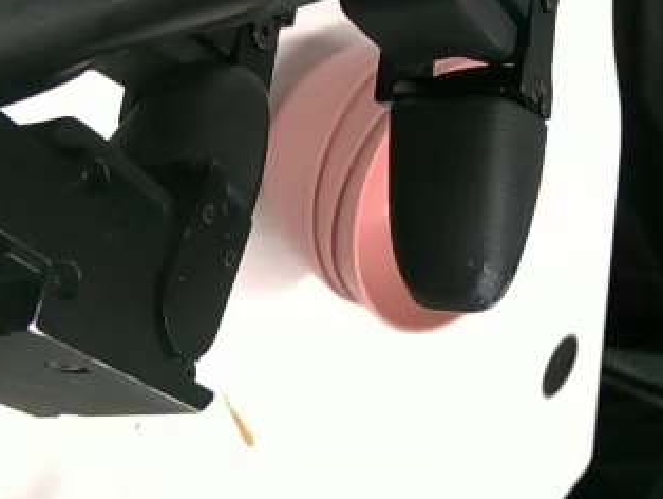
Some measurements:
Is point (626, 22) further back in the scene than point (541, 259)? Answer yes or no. yes
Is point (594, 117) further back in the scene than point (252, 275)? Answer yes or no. yes
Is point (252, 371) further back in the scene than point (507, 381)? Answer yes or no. no
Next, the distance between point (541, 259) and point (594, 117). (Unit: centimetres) 11 centimeters or so.
